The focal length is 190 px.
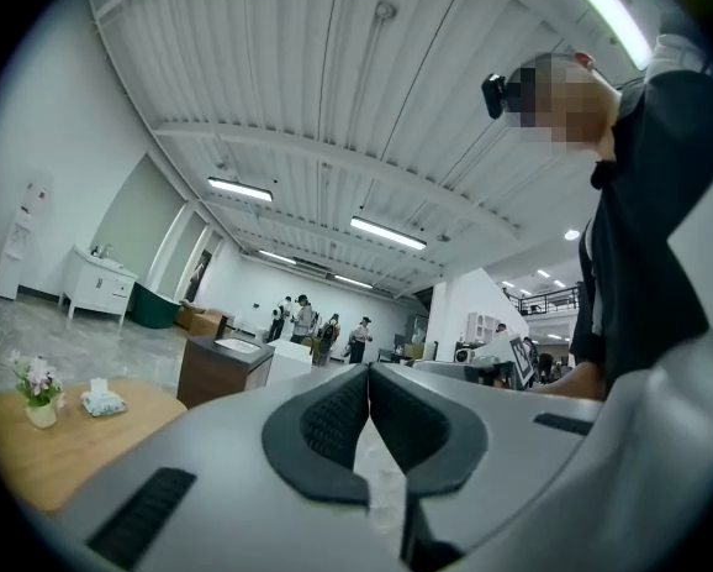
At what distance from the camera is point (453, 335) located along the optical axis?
135.62 inches

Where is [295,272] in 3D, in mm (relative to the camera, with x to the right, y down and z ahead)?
(-1786, -389, 5309)

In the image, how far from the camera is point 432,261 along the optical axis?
378.2 cm

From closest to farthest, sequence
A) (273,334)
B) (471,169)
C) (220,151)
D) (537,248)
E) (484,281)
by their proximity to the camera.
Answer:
1. (471,169)
2. (220,151)
3. (537,248)
4. (484,281)
5. (273,334)

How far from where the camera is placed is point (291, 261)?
517.9 centimetres

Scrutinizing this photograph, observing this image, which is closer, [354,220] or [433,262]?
[354,220]

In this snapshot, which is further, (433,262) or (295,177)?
(433,262)

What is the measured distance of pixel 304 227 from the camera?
3.499m

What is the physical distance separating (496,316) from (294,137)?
19.287ft

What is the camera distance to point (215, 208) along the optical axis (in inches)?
143.60

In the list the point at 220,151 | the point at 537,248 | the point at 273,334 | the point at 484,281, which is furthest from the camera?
the point at 273,334

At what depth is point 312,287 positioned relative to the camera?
5404mm

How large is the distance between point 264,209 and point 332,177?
6.350 ft

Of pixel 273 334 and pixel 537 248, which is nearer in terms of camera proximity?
pixel 537 248

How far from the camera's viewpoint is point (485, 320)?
415.1 cm

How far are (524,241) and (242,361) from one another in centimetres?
328.0

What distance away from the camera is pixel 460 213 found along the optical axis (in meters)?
1.912

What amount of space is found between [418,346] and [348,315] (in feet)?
7.207

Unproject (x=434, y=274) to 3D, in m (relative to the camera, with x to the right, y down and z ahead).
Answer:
(1.735, -0.239, 3.902)

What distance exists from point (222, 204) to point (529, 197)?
5134 millimetres

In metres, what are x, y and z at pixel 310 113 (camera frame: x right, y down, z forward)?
(-0.475, -1.663, 1.368)

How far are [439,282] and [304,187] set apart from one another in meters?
3.347

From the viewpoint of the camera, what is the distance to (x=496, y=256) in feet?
7.977
